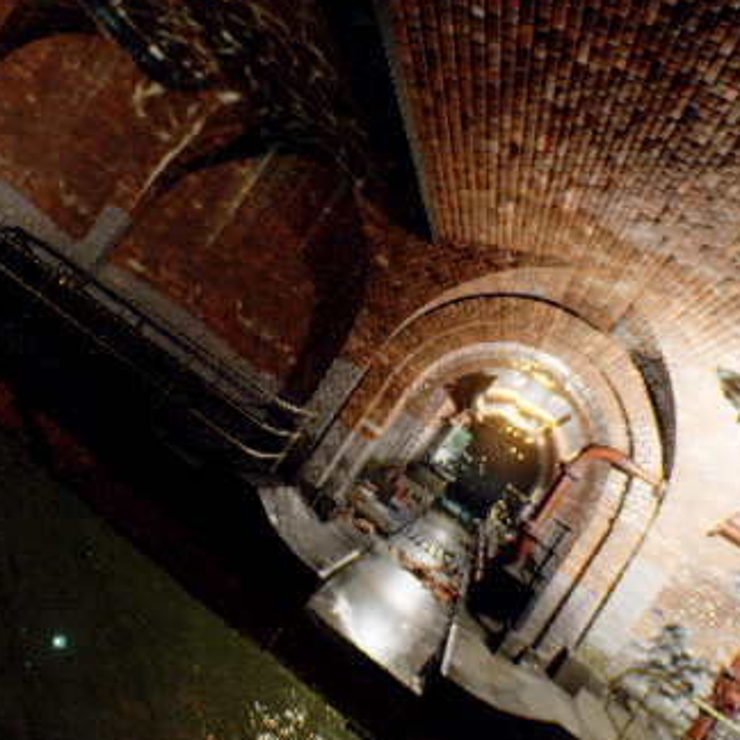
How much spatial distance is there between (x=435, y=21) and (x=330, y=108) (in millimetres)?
3852

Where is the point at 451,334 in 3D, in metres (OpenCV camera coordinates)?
(1.20, -0.59, 11.40)

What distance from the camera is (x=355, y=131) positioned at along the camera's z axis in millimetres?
8636

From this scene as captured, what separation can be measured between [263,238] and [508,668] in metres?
7.37

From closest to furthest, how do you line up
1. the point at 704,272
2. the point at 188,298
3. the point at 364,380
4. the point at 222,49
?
the point at 704,272, the point at 222,49, the point at 364,380, the point at 188,298

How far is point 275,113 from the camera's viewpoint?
35.4 feet

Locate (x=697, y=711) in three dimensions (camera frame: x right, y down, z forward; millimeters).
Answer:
(4227, 4411, 10306)

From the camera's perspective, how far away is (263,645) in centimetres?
900

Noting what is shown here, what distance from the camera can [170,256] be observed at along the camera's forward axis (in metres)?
12.3

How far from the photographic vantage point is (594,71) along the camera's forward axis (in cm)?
495

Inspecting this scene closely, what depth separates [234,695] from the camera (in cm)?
899

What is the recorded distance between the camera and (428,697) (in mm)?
8568

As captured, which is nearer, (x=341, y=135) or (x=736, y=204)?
(x=736, y=204)

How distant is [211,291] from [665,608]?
821cm

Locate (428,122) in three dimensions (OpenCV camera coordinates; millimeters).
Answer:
(520, -2338, 6733)

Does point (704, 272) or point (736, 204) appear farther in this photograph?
point (704, 272)

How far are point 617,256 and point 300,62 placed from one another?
13.5 feet

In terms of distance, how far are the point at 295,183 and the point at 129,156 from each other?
3.23 metres

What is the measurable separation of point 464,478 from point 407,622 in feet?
102

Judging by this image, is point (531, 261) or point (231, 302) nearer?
point (531, 261)

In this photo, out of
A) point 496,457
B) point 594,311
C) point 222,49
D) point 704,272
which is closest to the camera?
point 704,272

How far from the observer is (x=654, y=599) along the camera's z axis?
1054cm

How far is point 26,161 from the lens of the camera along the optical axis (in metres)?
13.0
